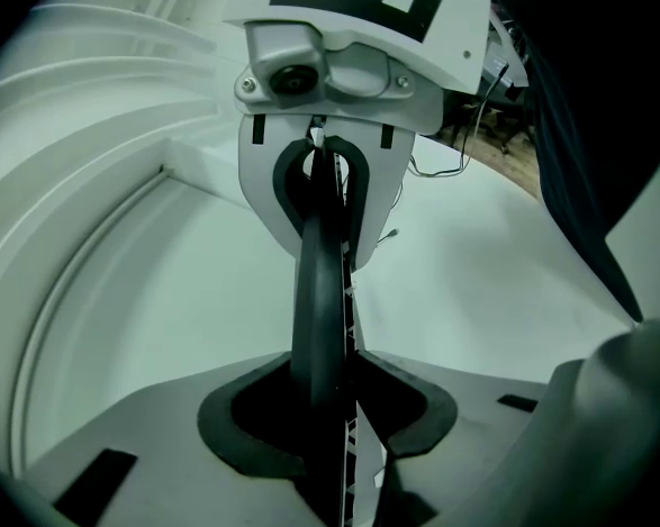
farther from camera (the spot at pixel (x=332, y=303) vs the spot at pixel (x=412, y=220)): the spot at pixel (x=412, y=220)
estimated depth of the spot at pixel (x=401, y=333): 0.42m
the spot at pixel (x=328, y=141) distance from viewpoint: 0.08m
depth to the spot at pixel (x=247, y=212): 0.84m
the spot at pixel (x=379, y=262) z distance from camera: 0.58m
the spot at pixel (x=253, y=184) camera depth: 0.09m
